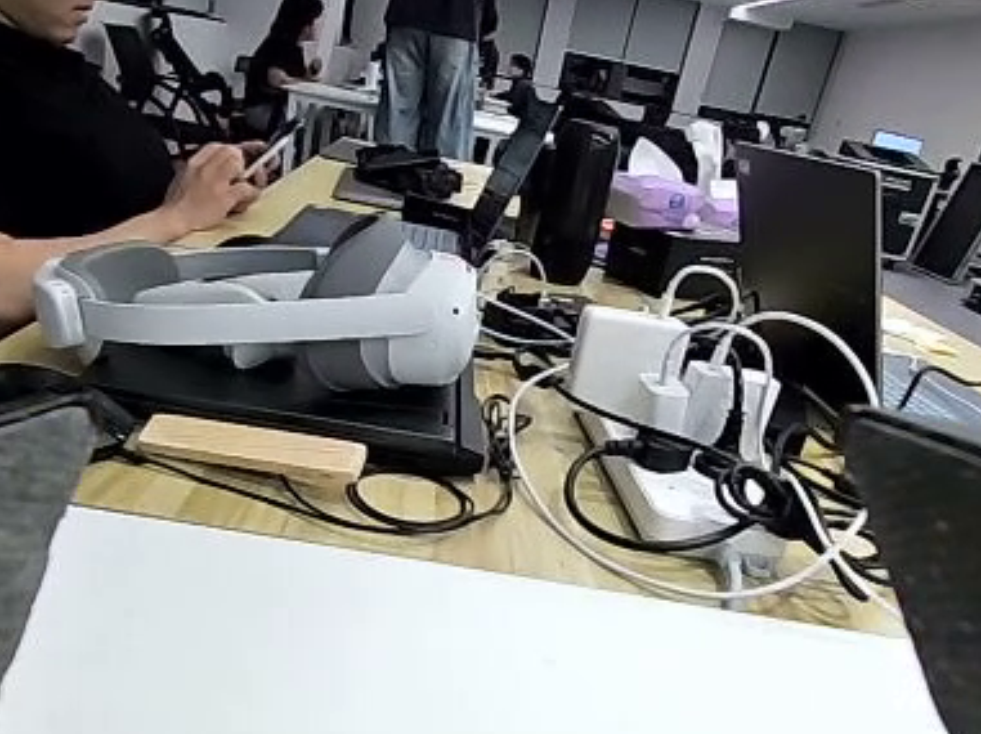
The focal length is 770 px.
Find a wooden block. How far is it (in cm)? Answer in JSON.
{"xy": [310, 459], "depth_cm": 43.4}
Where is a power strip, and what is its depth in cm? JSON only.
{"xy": [670, 508], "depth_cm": 45.8}
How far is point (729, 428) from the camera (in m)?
0.509
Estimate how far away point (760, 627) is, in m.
0.398
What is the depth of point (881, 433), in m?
0.081
